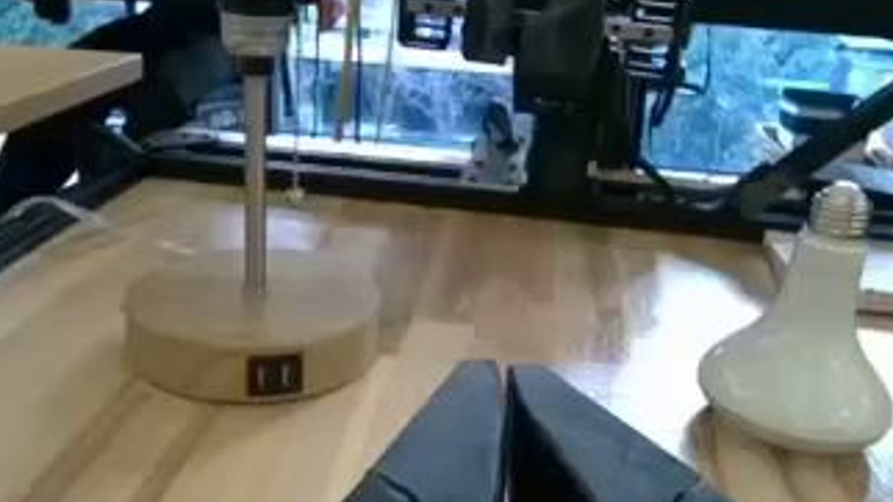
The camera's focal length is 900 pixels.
In the camera image, which side of the disc is the gripper on: left or right?
Answer: right
Say the robot moves its gripper 0.5 metres forward in the direction it's pointing. Would the fingertips end up short of where they'd be level with the disc?
Answer: no
In the camera's frame, what displacement brings the disc at column 228, row 345 to where the metal rod at column 253, row 81 is? Give left/right, up/down and forward/back. (Unit: m)
Answer: 0.009 metres right / 0.133 metres up / 0.019 metres forward
